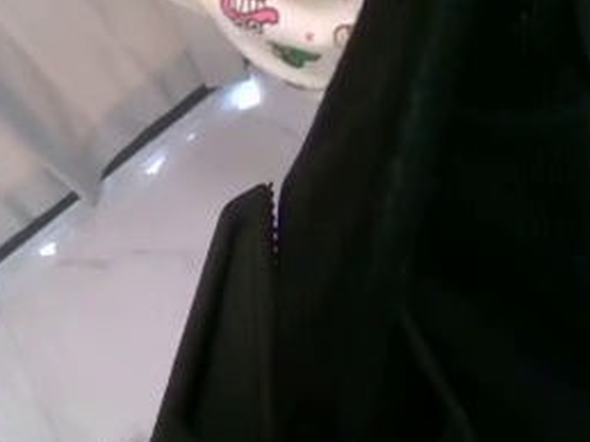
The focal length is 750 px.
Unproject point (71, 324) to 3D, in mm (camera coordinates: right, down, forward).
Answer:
(-449, 210, 1452)

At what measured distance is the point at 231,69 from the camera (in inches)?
63.46

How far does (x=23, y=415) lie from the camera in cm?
136.7

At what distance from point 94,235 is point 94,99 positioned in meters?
0.294

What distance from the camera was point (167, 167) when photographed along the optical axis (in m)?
1.603

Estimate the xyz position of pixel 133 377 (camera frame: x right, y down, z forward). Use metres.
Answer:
(-0.298, 0.289, 1.340)

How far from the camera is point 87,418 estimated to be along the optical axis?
1.325 meters

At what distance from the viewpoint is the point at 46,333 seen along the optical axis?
4.787 feet

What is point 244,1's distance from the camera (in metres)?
0.647

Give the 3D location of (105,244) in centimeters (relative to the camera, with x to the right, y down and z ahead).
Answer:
(-40.0, 5.2, 153.6)

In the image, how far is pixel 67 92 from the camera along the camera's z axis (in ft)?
4.959

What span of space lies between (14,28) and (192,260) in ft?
1.835

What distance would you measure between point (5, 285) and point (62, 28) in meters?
0.567

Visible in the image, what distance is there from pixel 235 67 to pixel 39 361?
0.741m

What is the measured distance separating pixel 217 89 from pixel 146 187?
0.274 m

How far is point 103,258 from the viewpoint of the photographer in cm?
151.9

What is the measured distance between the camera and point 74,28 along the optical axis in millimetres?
1442

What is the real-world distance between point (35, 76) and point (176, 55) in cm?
31.5
